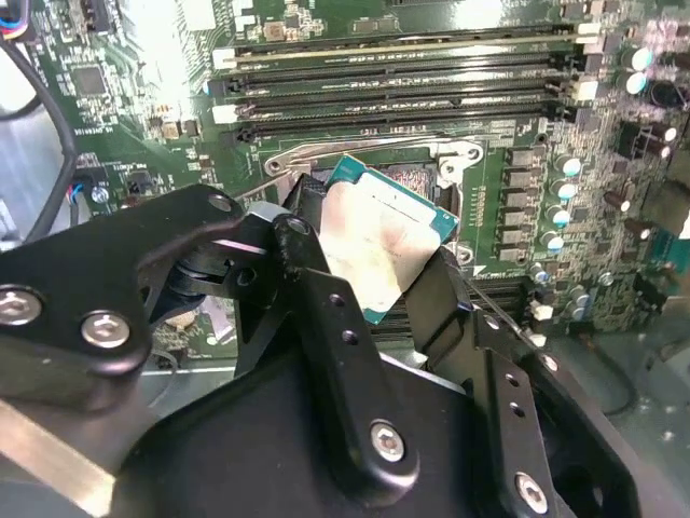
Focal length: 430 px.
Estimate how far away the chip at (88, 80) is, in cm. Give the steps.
Real size ≈ 1.2 cm
Endpoints: (86, 67), (91, 95)
Size in pixels = sqrt((91 - 86)^2 + (95 - 67)^2) = 28 px
Depth = focal length * real size / size in pixels = 430 * 1.2 / 28 = 18.4 cm
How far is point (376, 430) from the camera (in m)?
0.065
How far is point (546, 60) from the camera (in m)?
0.179
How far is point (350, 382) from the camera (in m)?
0.071
